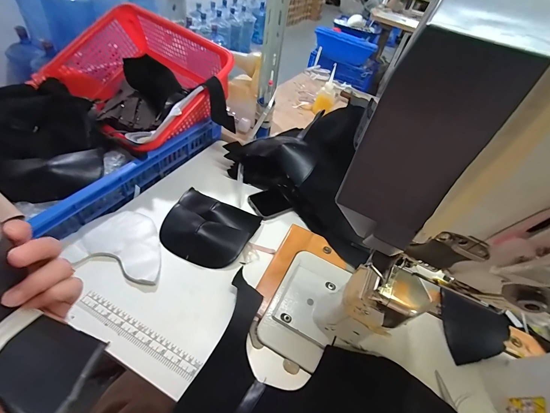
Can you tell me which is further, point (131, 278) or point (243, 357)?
point (131, 278)

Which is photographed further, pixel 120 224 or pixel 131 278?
pixel 120 224

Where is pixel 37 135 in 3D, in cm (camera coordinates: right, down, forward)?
(-46.3, -13.9, 52.1)

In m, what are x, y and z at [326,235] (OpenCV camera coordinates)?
(0.108, 0.060, 0.561)

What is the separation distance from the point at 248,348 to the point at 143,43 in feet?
2.85

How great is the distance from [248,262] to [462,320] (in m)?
0.38

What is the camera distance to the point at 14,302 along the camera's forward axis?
202 millimetres

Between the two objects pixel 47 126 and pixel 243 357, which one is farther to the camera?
pixel 47 126

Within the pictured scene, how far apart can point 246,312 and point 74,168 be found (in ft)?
1.33

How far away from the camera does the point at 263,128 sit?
0.67m

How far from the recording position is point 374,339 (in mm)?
410

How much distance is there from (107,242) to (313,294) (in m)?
0.36

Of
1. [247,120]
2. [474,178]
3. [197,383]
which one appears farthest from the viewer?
[247,120]

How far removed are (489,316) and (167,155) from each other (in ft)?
2.30

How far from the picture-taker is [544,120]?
10.5 cm

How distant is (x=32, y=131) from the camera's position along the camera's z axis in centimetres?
50.3

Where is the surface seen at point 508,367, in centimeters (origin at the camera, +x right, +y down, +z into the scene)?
(35.6, 24.4, 40.6)

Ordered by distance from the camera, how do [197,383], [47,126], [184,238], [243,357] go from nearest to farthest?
1. [197,383]
2. [243,357]
3. [184,238]
4. [47,126]

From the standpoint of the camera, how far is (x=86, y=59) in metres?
0.71

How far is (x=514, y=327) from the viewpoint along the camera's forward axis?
459 millimetres

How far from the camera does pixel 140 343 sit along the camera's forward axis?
1.220 feet

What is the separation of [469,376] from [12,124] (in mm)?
869

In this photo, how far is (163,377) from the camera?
340mm
